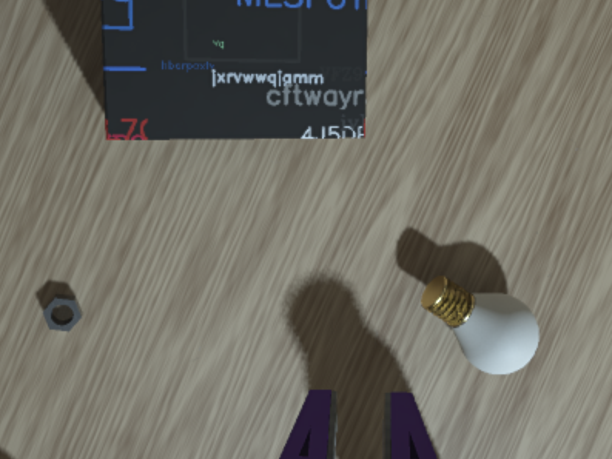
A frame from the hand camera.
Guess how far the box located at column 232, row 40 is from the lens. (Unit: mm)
264

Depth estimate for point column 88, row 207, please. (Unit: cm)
32.4

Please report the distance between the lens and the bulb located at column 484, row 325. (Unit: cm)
33.8

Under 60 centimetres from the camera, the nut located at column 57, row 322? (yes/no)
Yes.

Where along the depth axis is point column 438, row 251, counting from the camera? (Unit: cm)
35.9

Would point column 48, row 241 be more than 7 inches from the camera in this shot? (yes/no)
Yes.

